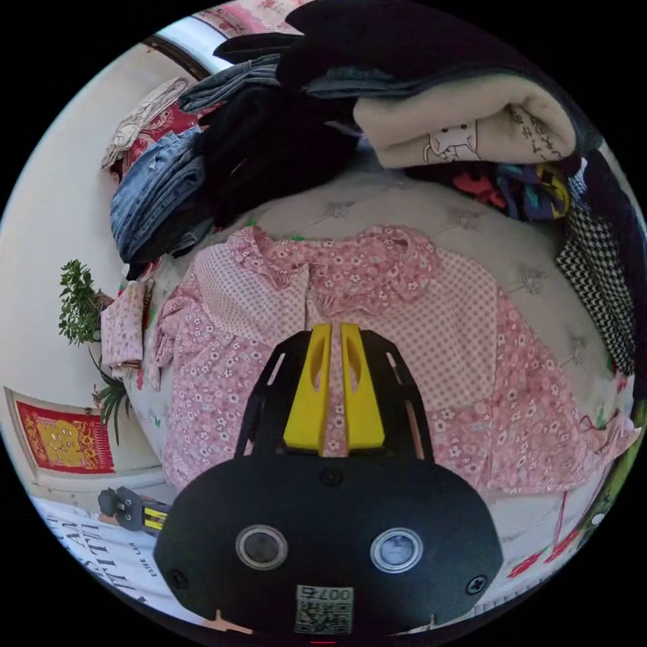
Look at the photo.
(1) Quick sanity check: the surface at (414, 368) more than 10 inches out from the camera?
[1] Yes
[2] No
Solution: 2
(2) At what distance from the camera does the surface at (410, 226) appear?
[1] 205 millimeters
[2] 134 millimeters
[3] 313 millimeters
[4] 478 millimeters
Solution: 1
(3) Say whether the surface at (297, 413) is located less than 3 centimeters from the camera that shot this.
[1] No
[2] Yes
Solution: 1
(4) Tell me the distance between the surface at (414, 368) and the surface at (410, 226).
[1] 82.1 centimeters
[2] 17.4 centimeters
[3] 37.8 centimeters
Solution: 2
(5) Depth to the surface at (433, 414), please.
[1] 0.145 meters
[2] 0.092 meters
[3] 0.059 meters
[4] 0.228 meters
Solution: 1
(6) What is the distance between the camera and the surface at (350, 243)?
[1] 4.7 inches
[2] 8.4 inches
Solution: 2
